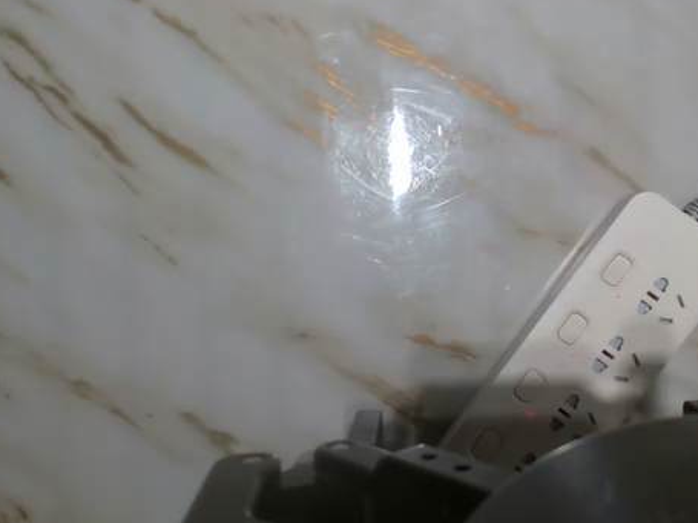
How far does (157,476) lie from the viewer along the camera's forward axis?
0.44m

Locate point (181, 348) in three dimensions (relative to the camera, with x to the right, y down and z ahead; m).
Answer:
(-0.102, 0.054, 0.439)

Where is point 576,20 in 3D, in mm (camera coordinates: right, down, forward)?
(139, -147, 415)

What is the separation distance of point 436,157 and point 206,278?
0.16m

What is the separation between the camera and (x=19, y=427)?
449mm

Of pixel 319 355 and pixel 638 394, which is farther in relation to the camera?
pixel 319 355

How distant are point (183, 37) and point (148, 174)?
8.6 centimetres

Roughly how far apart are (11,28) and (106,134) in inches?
3.38

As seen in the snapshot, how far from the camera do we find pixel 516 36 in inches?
16.49

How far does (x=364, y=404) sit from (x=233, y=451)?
85 mm

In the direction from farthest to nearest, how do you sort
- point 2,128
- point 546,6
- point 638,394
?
point 2,128
point 546,6
point 638,394

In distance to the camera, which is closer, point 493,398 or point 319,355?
point 493,398

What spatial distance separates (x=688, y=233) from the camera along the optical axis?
38.3 cm

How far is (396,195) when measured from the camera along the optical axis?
427mm

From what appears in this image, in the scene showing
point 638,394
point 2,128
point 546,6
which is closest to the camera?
point 638,394

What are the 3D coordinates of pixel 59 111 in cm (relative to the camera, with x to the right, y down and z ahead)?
(-17.6, -9.2, 44.3)

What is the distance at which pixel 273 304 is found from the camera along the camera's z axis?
0.43m

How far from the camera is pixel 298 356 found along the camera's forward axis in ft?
1.42

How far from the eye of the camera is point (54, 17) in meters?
0.44

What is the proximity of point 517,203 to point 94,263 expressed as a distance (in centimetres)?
26.3

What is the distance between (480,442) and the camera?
0.40 metres

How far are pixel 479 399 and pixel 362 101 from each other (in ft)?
0.63

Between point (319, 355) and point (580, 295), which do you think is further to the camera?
point (319, 355)
